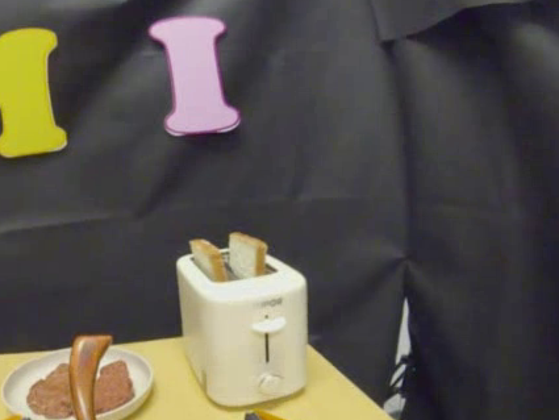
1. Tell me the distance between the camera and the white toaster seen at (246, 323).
roughly 43.3 cm
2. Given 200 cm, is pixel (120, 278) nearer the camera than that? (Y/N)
Y
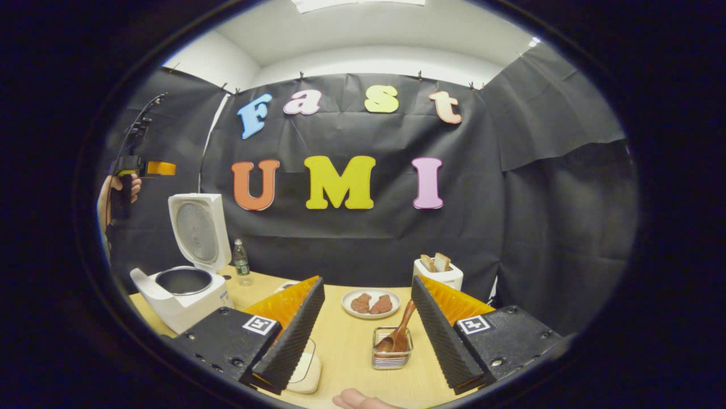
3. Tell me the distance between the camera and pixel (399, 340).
roughly 25.0 cm
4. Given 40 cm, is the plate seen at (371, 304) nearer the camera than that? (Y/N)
N
